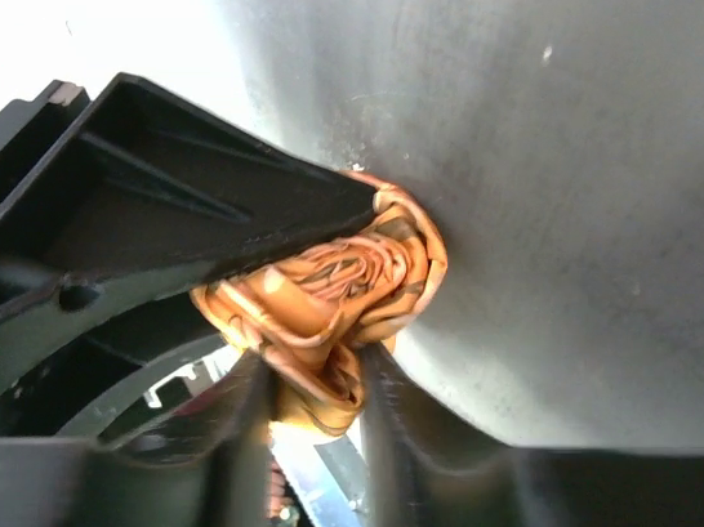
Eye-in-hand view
sensor-to-pixel [633, 85] distance ... 7.5cm.
pixel [110, 56] camera range ... 52.0cm.
shallower of pixel [155, 442] and pixel [191, 344] ... Pixel [155, 442].
farther object (pixel [188, 148] | pixel [209, 437]) ... Pixel [188, 148].
depth reading for pixel [646, 125] ... 7.6cm.
